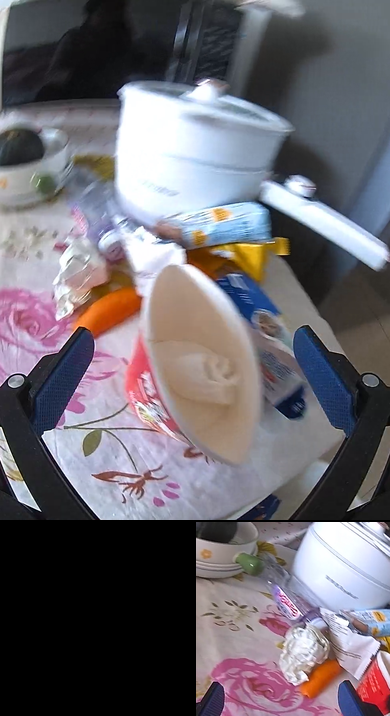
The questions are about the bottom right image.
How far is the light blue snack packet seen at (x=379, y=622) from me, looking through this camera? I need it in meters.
0.319 meters

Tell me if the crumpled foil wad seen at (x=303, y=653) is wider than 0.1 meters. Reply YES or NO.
NO

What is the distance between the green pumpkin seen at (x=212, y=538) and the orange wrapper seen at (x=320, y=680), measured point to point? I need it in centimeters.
26.4 centimeters

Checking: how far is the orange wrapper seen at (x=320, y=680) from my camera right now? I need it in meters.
0.262 meters

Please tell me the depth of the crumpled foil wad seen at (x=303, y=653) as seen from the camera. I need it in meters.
0.248 meters

